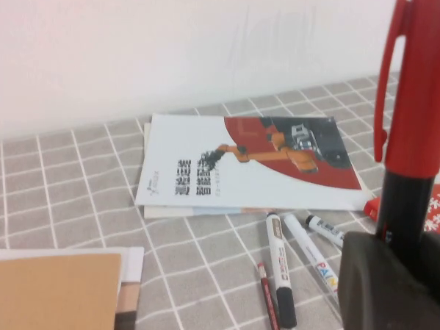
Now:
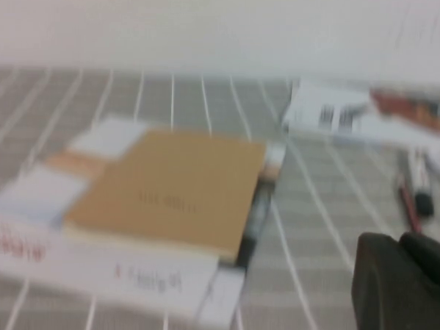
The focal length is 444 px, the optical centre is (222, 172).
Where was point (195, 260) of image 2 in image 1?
out of view
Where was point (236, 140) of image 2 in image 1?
[85, 258]
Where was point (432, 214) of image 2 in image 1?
[292, 317]
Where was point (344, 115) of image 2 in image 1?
[201, 172]
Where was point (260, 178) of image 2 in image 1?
[118, 314]
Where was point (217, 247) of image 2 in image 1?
out of view
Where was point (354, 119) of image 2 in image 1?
[212, 176]
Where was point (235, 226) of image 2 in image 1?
out of view
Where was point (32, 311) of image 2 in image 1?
out of view
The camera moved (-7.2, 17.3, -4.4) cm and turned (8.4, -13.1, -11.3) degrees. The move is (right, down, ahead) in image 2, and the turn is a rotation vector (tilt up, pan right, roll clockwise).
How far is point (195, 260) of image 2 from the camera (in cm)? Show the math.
In image 1: out of view, so can't triangulate
Depth ≈ 33.2 cm
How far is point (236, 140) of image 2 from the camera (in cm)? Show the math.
In image 1: (85, 258)
Lens distortion: small
Corrected for the turn = (85, 258) rotated by (-8.4, 13.1, 11.3) degrees = (167, 303)
Shift in y = 303 - 140 = 163 px
Pixels from centre = 303 - 172 = 131 px
Depth = (focal length · move down - pixels from centre · move ahead) / shift = (444 · 17.3 - 131 · (-4.4)) / 163 = (7681.2 - (-576.4)) / 163 = 8257.6 / 163 = 50.7 cm
